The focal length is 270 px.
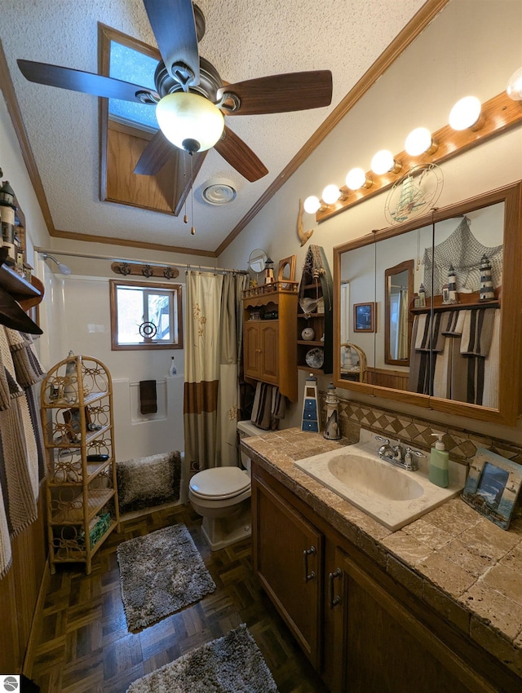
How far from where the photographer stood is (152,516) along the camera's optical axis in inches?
85.2

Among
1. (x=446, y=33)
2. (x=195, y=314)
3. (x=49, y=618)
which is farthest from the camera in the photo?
(x=195, y=314)

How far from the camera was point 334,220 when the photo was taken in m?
1.59

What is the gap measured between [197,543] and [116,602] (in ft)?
1.76

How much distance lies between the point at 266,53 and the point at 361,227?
89 centimetres

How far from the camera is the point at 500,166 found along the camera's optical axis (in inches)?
36.9

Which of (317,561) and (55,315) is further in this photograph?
(55,315)

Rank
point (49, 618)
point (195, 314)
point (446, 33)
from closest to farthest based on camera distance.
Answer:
point (446, 33)
point (49, 618)
point (195, 314)

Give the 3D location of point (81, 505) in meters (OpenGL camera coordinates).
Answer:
(-1.16, -1.03, -1.75)

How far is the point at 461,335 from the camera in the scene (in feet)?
3.31

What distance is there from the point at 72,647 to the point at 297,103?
8.31 feet

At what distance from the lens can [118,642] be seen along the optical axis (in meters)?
1.27

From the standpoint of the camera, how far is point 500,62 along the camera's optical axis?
3.02ft

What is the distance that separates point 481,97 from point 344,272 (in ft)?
2.54

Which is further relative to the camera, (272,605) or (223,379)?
(223,379)

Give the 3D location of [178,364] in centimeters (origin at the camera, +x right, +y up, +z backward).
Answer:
(-95, -20, -310)

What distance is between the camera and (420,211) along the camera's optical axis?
1154 mm

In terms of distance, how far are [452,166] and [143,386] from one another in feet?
9.62

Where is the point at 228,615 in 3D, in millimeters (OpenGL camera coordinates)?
(-165, -1380, -1391)

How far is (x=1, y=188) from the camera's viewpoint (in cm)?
103

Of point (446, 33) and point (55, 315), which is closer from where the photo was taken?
point (446, 33)

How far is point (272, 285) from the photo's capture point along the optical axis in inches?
72.8

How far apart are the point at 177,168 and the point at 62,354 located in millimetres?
1951
